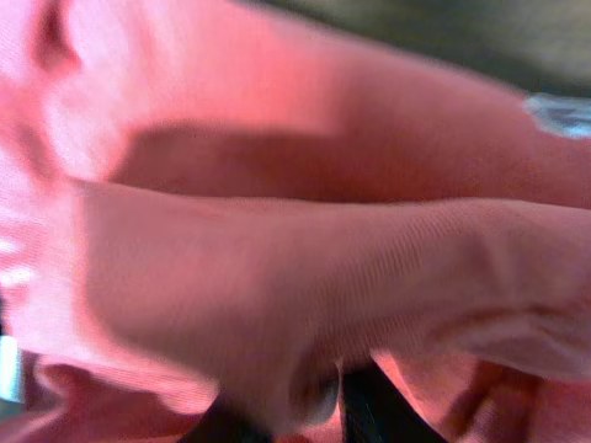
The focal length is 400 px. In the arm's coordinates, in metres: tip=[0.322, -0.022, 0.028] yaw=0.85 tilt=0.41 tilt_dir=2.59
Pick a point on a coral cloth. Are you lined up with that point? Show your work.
Coral cloth: pixel (282, 202)
Where the gripper would land: (304, 363)
Gap right in the picture ≈ -0.007 m
Gap up in the picture ≈ 0.038 m
Picture right, in the arm's axes = (cos(yaw), sin(yaw)) = (cos(0.85), sin(0.85)) = (0.660, 0.751)
Picture up, in the arm's axes = (-sin(yaw), cos(yaw)) = (-0.751, 0.660)
Move = gap right × picture right + gap up × picture up = -0.007 × (0.660, 0.751) + 0.038 × (-0.751, 0.660) = (-0.033, 0.020) m
New position = tip + move = (0.322, -0.022) + (-0.033, 0.020) = (0.289, -0.002) m
Distance to move = √((-0.033)² + 0.020²) = 0.039 m
Lined up (within 0.02 m)? 0.039 ≥ 0.02, so no
